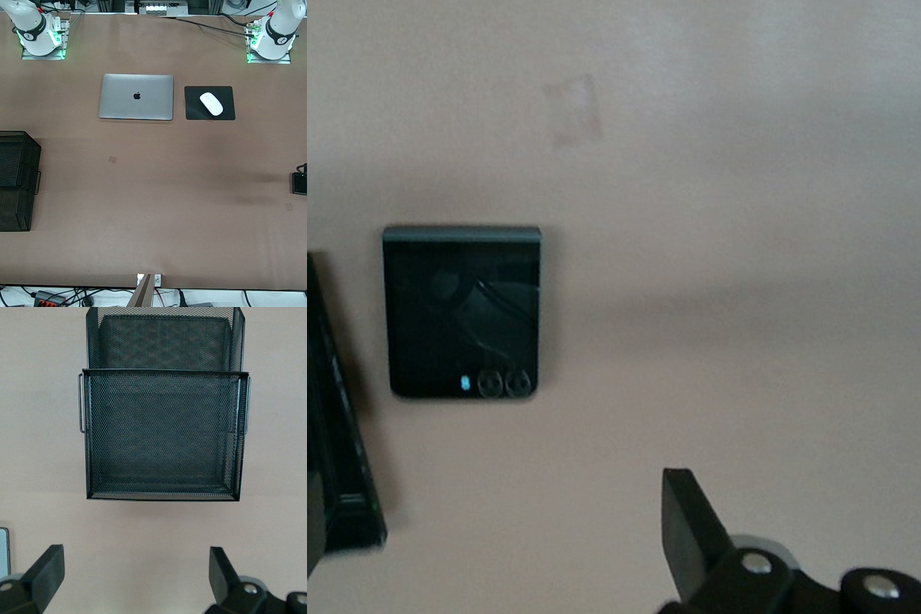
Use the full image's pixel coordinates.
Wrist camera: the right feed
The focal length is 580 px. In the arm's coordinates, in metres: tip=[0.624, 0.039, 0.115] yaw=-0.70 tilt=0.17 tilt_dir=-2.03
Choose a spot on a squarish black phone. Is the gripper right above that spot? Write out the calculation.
Squarish black phone: pixel (463, 313)
Going straight down, the gripper lands at: (499, 337)
Gap right in the picture ≈ -0.016 m
Gap up in the picture ≈ 0.013 m
Picture right, in the arm's axes = (cos(yaw), sin(yaw)) = (cos(-0.70), sin(-0.70)) = (0.765, -0.644)
Picture up, in the arm's axes = (-sin(yaw), cos(yaw)) = (0.644, 0.765)
Move = gap right × picture right + gap up × picture up = -0.016 × (0.765, -0.644) + 0.013 × (0.644, 0.765) = (-0.004, 0.020) m
Target = tip + move = (0.624, 0.039) + (-0.004, 0.020) = (0.620, 0.059) m
Length of the move = √((-0.004)² + 0.020²) = 0.02040 m
Lined up (within 0.02 m)? 0.02040 ≥ 0.02, so no
